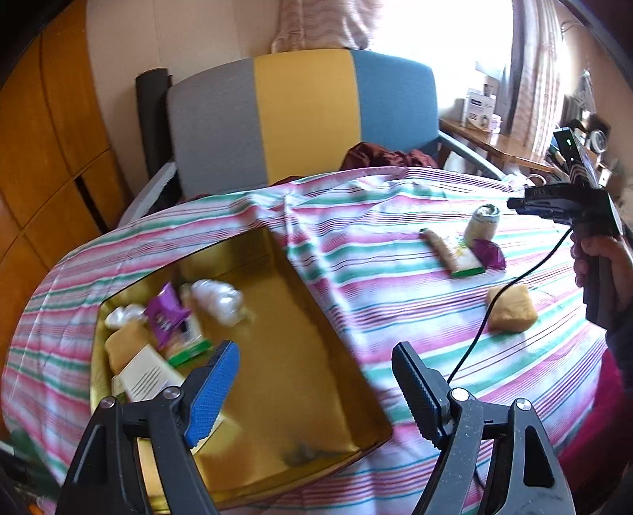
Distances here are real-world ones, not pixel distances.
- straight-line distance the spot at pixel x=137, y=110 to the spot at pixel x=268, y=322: 1179 millimetres
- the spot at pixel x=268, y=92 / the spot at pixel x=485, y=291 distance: 915 millimetres
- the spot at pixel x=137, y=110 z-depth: 680 millimetres
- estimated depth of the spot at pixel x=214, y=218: 427 millimetres
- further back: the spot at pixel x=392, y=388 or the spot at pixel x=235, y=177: The spot at pixel x=235, y=177
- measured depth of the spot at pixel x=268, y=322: 273 millimetres
